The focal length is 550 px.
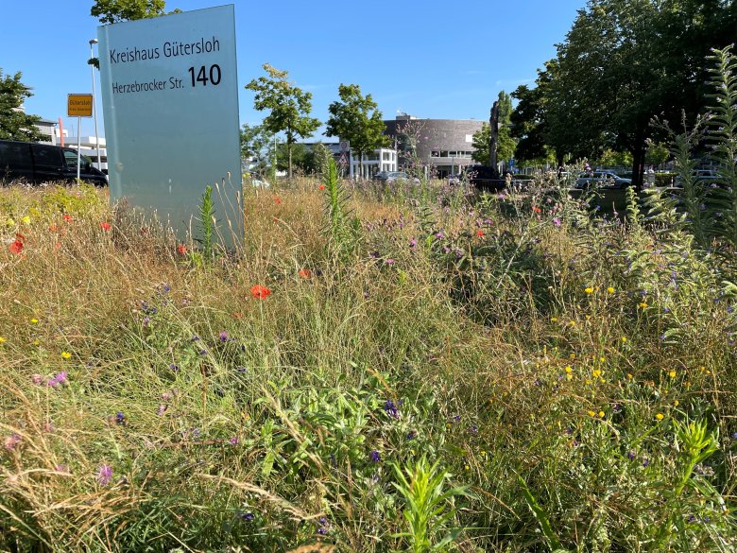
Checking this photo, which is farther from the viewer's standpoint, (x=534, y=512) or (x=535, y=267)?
(x=535, y=267)

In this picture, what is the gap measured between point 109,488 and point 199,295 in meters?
1.55

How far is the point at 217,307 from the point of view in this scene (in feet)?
10.3

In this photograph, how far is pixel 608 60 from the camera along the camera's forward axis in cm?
2216

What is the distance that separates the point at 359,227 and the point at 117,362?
2535mm

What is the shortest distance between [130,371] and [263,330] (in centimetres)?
62

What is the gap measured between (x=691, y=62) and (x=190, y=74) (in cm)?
1727

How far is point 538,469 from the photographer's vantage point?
6.18 ft

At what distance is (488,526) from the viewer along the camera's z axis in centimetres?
176

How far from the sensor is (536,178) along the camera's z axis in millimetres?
4297

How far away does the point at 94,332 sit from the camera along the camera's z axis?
300 cm

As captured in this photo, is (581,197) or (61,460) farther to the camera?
(581,197)

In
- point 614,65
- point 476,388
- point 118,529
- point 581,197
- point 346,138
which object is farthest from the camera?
point 346,138

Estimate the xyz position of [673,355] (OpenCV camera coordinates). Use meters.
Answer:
(1.37, 0.36, 2.46)

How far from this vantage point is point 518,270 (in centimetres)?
369

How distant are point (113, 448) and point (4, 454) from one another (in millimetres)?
302

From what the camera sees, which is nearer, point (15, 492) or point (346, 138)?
point (15, 492)

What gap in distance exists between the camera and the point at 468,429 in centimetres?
201

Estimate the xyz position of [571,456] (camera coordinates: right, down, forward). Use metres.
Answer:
(0.67, 0.59, 1.81)

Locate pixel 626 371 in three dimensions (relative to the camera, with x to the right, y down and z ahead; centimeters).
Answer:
(120, 44, 253)

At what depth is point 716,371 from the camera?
2303mm

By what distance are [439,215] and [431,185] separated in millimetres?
1722

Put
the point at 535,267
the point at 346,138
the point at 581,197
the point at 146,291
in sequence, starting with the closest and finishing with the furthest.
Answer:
the point at 146,291 → the point at 535,267 → the point at 581,197 → the point at 346,138
